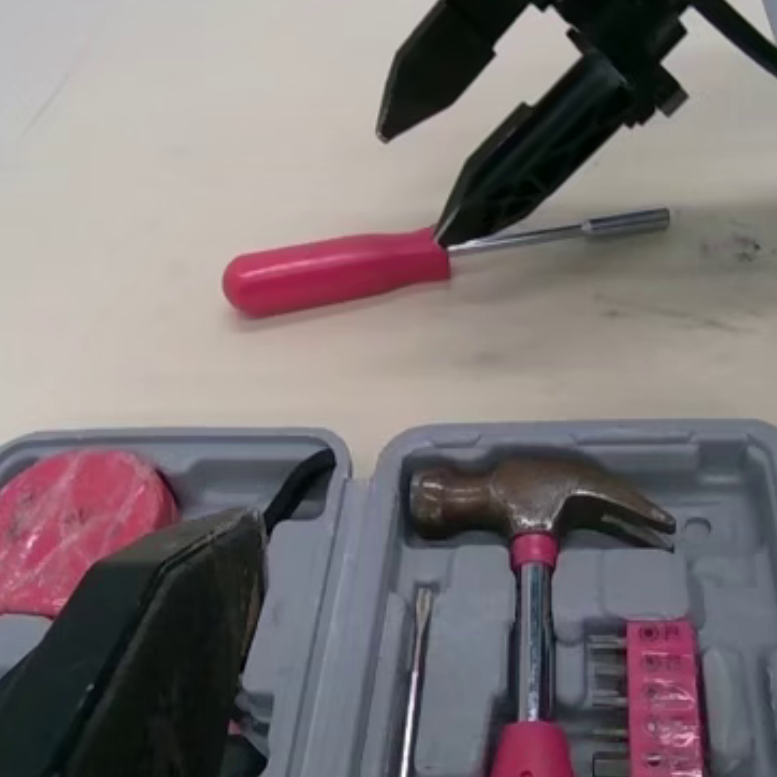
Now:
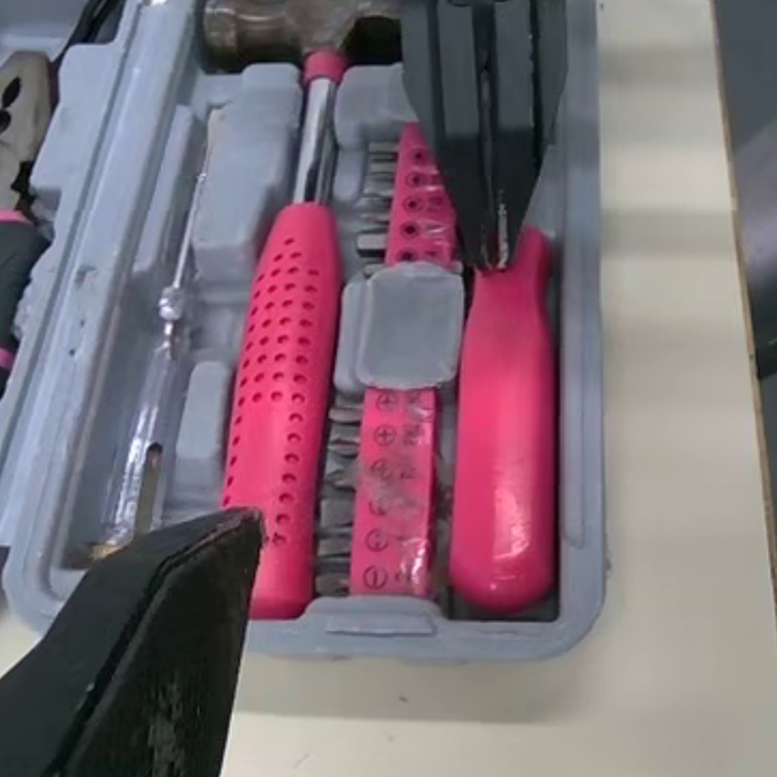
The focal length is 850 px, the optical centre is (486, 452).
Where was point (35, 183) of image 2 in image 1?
[248, 687]
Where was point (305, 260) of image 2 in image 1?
out of view
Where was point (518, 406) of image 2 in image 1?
out of view
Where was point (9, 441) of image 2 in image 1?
out of view
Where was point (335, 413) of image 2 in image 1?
out of view
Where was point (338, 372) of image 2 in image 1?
out of view
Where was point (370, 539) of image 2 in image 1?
out of view
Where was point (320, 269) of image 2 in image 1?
out of view
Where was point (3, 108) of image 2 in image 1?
hidden
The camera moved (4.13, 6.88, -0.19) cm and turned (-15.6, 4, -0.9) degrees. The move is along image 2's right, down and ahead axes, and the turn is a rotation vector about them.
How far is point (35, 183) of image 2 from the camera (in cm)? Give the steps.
Same point in image 1: (248, 687)
Lens distortion: small
Corrected for the turn = (248, 687) rotated by (15.6, -4, 0.9) degrees = (190, 448)
Parallax in y = 448 − 183 = 265 px
Pixels from centre = 448 − 452 = -4 px
Depth = (focal length × move down − pixels from centre × move ahead) / parallax = (850 × 6.88 − (-4) × (-0.19)) / 265 = (5848 − 0.76) / 265 = 5847.24 / 265 = 22.1 cm
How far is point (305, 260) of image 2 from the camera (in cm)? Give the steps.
Same point in image 1: out of view, so can't triangulate
Depth by eye ≈ 19.8 cm
